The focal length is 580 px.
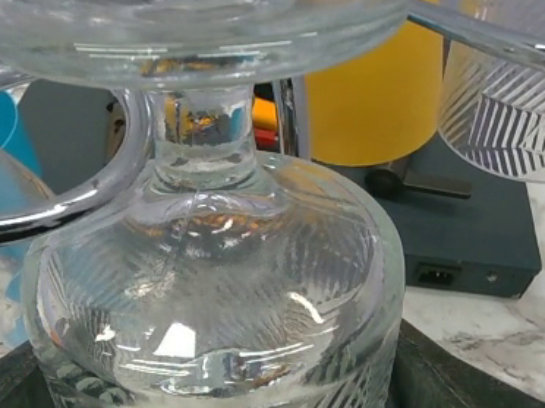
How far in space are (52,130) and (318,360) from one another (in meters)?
0.463

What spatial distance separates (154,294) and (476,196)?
41.9cm

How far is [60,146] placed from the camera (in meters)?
0.480

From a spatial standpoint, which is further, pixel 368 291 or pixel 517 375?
pixel 517 375

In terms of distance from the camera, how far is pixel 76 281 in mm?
86

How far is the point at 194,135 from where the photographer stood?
0.083 m

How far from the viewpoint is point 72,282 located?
0.284ft

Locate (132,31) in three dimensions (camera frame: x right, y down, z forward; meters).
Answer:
(-0.017, -0.020, 0.070)

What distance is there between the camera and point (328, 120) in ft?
0.890

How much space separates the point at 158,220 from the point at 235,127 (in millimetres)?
18

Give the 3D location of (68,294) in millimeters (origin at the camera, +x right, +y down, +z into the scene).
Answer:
(-31, 14, 86)

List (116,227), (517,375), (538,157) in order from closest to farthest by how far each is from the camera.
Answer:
(116,227) < (538,157) < (517,375)

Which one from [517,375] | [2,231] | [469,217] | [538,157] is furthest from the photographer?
[469,217]

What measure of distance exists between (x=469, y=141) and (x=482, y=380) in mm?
143

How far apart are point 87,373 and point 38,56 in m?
0.045

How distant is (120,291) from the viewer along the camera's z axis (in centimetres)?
8.3

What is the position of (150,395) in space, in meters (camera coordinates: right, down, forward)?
(-0.017, 0.027, 0.078)

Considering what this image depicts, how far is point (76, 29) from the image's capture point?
70 mm

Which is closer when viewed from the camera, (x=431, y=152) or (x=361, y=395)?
(x=361, y=395)

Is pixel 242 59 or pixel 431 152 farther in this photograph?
pixel 431 152

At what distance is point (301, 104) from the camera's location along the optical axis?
164mm

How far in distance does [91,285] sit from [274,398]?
0.032 meters

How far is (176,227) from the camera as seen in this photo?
8.5 cm
